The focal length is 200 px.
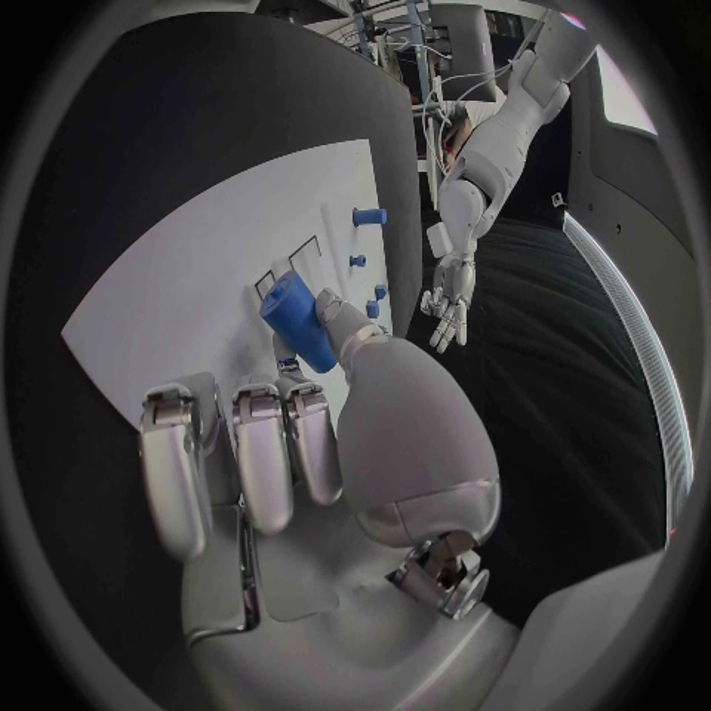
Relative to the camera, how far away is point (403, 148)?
414mm

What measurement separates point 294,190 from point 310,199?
0.023 m

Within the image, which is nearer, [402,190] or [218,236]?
[218,236]

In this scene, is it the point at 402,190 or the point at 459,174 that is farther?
the point at 402,190

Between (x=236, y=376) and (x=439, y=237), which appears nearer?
(x=236, y=376)

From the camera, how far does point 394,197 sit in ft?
1.318

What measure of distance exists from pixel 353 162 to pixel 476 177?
22.0cm

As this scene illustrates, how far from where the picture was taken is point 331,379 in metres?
0.270

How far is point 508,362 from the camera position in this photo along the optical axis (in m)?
0.757

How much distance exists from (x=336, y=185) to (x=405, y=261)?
1.235 ft

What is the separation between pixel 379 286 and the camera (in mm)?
348

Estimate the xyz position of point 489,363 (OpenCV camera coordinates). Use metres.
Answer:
(0.633, 0.032, 0.781)

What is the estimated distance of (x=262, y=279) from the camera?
0.148 meters

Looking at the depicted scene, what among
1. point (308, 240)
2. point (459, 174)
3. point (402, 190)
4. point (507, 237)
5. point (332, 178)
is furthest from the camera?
point (507, 237)

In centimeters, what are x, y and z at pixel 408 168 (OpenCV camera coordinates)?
(16.5, -43.0, 46.3)

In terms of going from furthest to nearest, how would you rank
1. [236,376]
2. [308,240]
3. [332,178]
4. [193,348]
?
[332,178] > [308,240] > [236,376] > [193,348]

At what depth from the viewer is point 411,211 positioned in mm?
540

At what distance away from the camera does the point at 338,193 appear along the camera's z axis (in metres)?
0.222

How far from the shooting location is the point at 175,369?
104 millimetres

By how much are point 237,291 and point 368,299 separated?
236 millimetres

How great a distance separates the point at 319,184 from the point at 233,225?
11.4 centimetres

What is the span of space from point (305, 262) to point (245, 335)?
89 millimetres

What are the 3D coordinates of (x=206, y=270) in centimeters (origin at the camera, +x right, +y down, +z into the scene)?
(-10.1, -4.8, 11.4)
